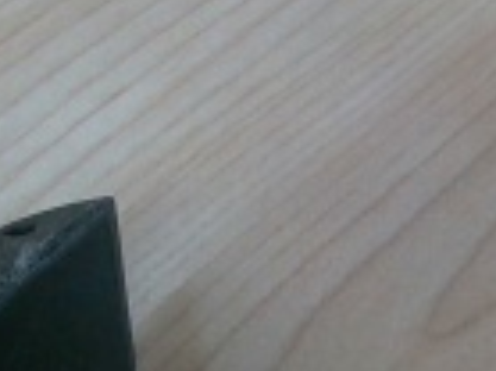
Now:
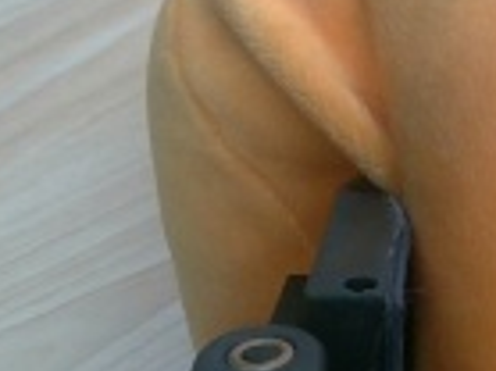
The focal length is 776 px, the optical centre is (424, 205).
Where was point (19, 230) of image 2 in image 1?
out of view
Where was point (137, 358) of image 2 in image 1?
out of view
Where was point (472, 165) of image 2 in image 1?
out of view
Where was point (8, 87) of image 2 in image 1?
out of view
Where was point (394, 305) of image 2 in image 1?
on the gripper
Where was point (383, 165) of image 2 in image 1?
out of view
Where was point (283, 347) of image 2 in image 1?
on the gripper
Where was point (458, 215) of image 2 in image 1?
out of view
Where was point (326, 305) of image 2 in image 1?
on the gripper
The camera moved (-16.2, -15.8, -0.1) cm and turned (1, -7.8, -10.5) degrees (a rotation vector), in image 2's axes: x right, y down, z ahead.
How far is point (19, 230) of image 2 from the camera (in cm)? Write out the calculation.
In image 1: out of view, so can't triangulate
Estimated depth ≈ 19.3 cm
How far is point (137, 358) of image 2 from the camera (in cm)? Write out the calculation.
In image 1: out of view, so can't triangulate
Estimated depth ≈ 17.7 cm
